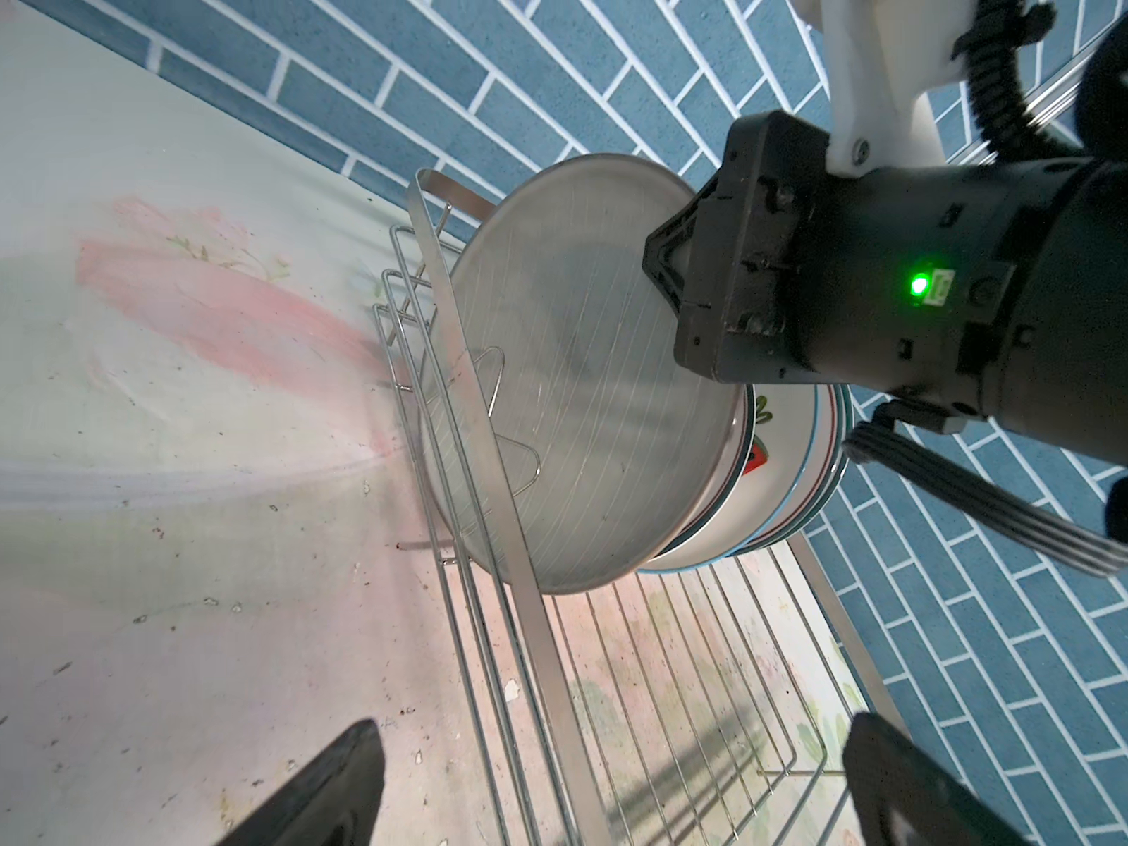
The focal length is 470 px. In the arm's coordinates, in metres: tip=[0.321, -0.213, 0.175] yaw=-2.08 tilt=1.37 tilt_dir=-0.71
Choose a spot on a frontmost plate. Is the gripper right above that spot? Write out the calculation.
Frontmost plate: pixel (577, 381)
Spot straight below the gripper: below the picture
Error right in the picture ~ 0.016 m
Error up in the picture ~ 0.173 m
Picture right, in the arm's axes = (cos(yaw), sin(yaw)) = (cos(-2.08), sin(-2.08)) = (-0.487, -0.873)
Picture up, in the arm's axes = (-sin(yaw), cos(yaw)) = (0.873, -0.487)
Move = error right * picture right + error up * picture up = 0.016 * (-0.487, -0.873) + 0.173 * (0.873, -0.487) = (0.143, -0.098) m
Goal = tip + move = (0.321, -0.213) + (0.143, -0.098) = (0.464, -0.311) m
Distance to move = sqrt(0.143**2 + (-0.098)**2) = 0.173 m
Lined up (within 0.02 m)? 0.173 >= 0.02, so no
